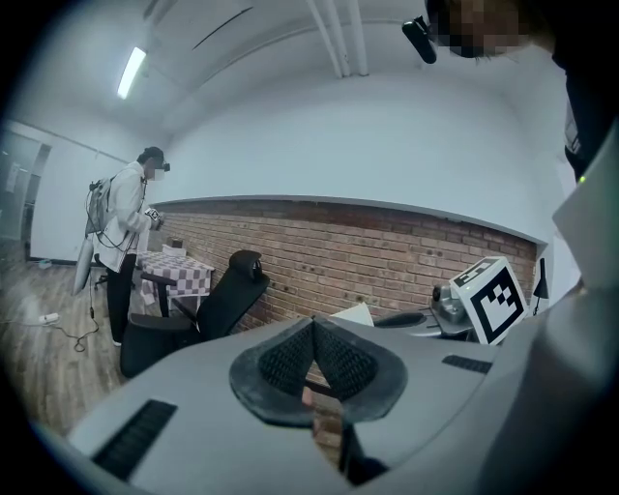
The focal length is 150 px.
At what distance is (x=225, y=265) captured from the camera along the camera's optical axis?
1236 millimetres

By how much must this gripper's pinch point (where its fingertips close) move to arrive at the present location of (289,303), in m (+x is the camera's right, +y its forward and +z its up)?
(-0.159, 0.894, -0.360)

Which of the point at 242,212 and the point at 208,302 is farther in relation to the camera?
the point at 242,212

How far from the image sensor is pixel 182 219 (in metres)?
1.609

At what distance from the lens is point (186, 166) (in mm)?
1530

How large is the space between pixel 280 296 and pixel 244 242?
21.70 inches

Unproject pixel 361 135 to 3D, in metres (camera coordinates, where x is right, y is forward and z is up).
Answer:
(0.337, 0.819, 0.736)

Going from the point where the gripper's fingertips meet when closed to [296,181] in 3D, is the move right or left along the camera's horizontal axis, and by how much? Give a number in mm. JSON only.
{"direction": "left", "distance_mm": 104}

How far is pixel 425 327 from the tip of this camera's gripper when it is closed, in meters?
0.121

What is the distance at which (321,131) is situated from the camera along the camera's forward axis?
2.995ft

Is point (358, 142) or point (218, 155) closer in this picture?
point (358, 142)

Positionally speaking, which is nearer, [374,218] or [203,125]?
[374,218]

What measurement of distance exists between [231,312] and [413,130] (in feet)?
5.266

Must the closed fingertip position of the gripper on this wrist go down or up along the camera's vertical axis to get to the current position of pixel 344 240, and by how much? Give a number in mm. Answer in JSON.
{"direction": "up", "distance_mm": 87}

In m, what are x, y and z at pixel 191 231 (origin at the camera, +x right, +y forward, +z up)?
(-1.460, 1.496, 0.171)

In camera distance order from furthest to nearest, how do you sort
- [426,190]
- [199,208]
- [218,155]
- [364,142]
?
[199,208], [218,155], [364,142], [426,190]

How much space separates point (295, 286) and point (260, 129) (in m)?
1.426

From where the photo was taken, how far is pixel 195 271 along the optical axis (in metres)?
1.070

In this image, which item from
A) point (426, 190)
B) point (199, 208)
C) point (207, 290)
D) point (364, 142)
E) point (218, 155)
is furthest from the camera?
point (199, 208)

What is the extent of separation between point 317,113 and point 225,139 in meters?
1.050

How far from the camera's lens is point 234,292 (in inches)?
32.44

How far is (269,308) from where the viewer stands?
105.0 cm

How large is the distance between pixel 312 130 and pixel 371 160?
20.68 inches

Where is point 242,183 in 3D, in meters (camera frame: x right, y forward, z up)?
(-0.564, 1.092, 0.515)

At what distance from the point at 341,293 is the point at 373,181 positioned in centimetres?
71.3

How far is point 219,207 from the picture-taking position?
53.23 inches

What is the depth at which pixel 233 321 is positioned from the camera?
664 millimetres
